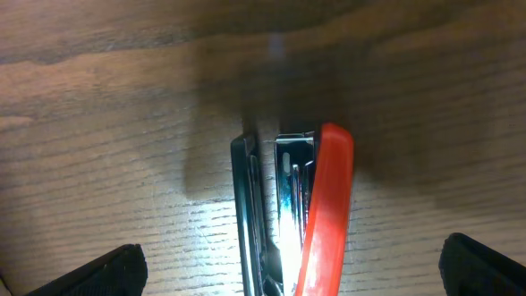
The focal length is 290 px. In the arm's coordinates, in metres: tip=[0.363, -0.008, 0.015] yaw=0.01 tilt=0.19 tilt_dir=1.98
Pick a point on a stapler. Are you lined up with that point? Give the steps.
Stapler: pixel (291, 268)
Spot straight below the gripper: (285, 245)
Gap right in the picture ≈ 0.003 m
Gap up in the picture ≈ -0.010 m
Picture right, in the arm's axes = (cos(yaw), sin(yaw)) = (cos(0.01), sin(0.01)) = (1.000, 0.010)
Picture up, in the arm's axes = (-sin(yaw), cos(yaw)) = (-0.010, 1.000)
Move = gap right × picture right + gap up × picture up = 0.003 × (1.000, 0.010) + (-0.010) × (-0.010, 1.000) = (0.003, -0.010) m
Goal = tip + move = (0.363, -0.008) + (0.003, -0.010) = (0.366, -0.018) m
Length of the move = √(0.003² + (-0.010)²) = 0.010 m
Lined up (within 0.02 m)? 0.010 < 0.02, so yes
